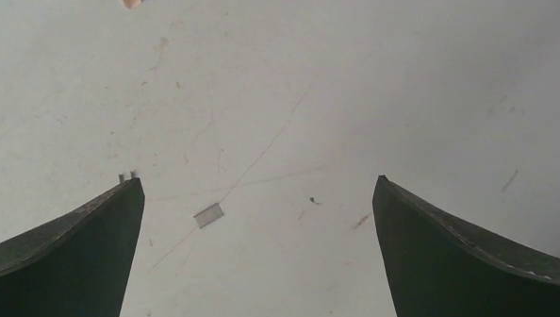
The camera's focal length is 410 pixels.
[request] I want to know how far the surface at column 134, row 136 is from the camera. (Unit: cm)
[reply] About 41.3 cm
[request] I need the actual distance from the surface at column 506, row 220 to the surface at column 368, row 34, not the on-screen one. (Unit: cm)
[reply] About 22.2 cm
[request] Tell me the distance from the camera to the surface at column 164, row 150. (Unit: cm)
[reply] About 40.7 cm
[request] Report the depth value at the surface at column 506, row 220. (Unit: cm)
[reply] About 37.1 cm
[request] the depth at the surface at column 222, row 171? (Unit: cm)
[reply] About 39.8 cm
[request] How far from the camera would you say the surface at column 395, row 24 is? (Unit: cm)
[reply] About 42.7 cm
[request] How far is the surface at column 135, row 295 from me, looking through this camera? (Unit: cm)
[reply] About 37.3 cm
